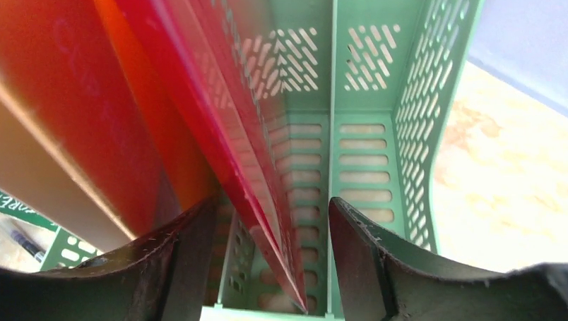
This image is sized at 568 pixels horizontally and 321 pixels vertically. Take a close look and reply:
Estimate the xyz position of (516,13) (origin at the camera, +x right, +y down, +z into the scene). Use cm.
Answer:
(30.1, -19.1, 39.5)

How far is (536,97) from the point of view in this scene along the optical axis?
0.411 meters

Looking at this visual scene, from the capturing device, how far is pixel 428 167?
0.254 meters

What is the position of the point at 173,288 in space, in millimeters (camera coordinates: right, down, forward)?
(-31, 36, 85)

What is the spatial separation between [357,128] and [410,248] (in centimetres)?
31.9

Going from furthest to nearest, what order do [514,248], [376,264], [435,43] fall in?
1. [514,248]
2. [435,43]
3. [376,264]

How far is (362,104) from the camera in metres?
0.387

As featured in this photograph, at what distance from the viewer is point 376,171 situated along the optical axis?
36.2 cm

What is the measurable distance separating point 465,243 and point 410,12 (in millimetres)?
234

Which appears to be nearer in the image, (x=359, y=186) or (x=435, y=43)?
(x=435, y=43)

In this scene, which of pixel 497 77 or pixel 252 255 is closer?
pixel 252 255

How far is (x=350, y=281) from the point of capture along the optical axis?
4.20 inches

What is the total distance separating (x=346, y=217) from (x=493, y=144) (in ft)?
1.132

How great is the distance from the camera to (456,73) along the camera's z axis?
0.680 ft

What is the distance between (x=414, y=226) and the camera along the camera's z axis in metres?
0.281

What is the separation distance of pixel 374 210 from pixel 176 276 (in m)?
0.283

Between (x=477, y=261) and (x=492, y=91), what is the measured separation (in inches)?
9.46

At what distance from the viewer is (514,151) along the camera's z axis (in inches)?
14.20

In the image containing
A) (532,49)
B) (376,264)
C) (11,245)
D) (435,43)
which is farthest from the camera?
(532,49)

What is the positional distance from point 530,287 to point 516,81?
1.673 ft

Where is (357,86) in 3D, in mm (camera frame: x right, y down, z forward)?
(88, -88, 364)

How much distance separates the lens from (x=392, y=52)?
1.054 feet
